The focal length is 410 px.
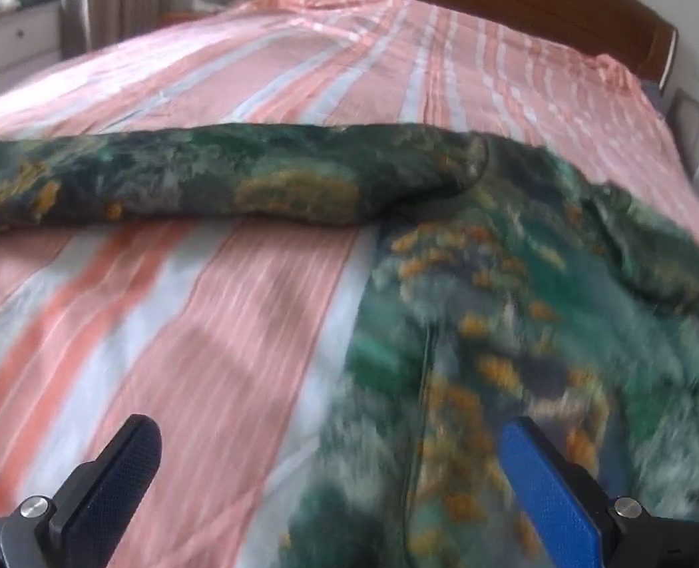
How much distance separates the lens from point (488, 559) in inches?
5.24

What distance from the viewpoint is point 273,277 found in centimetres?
25.6

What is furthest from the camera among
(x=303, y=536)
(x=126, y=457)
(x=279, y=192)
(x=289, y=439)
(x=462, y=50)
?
(x=462, y=50)

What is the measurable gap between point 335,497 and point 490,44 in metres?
1.632

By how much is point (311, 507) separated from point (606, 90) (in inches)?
74.87

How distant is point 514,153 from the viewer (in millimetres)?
451

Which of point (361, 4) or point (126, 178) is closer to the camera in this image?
point (126, 178)

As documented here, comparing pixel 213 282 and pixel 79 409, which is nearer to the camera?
pixel 79 409

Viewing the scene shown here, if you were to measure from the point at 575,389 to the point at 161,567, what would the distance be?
23.4cm

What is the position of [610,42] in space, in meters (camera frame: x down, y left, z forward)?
(-1.109, -1.205, 1.344)

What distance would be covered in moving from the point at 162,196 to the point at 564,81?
5.290ft

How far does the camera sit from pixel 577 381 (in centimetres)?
21.3

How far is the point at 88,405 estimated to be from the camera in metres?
0.167

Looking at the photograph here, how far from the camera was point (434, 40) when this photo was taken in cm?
125.4

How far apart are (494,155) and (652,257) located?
0.683 ft

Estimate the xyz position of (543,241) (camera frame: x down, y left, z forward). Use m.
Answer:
(-0.038, -0.168, 0.326)

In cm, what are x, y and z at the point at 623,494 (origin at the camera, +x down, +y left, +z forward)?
(11.0, -15.1, 16.3)

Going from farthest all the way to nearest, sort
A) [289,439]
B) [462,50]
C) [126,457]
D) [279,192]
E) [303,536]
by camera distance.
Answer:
1. [462,50]
2. [279,192]
3. [289,439]
4. [303,536]
5. [126,457]

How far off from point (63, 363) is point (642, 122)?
189.2cm

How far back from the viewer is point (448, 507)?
5.82 inches

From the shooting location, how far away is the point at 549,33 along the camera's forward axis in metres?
1.414

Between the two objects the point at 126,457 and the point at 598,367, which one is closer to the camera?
the point at 126,457

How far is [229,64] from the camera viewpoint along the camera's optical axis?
1.881 feet
